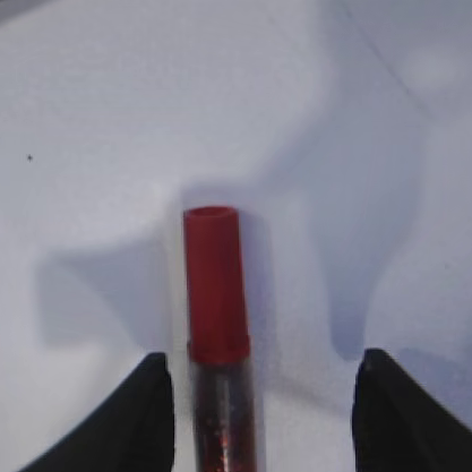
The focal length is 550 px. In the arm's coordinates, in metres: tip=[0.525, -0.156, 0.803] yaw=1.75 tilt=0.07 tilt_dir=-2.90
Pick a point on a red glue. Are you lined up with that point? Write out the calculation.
Red glue: pixel (215, 294)
Where the gripper would land: (260, 355)
Gap right in the image ≈ -0.009 m
Gap up in the image ≈ 0.017 m
Image right, in the arm's axes = (cos(yaw), sin(yaw)) = (cos(1.75), sin(1.75)) = (-0.178, 0.984)
Image up, in the arm's axes = (-sin(yaw), cos(yaw)) = (-0.984, -0.178)
Move = gap right × image right + gap up × image up = -0.009 × (-0.178, 0.984) + 0.017 × (-0.984, -0.178) = (-0.015, -0.012) m
Goal = tip + move = (0.525, -0.156) + (-0.015, -0.012) = (0.510, -0.168) m
Length of the move = √((-0.015)² + (-0.012)²) = 0.019 m
Lined up (within 0.02 m)? 0.019 < 0.02, so yes
